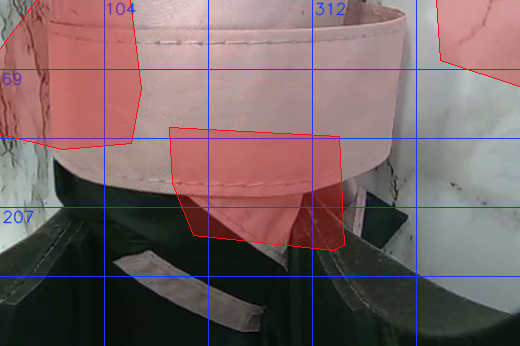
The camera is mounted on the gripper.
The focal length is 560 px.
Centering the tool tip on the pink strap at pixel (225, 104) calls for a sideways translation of 7mm to the right.
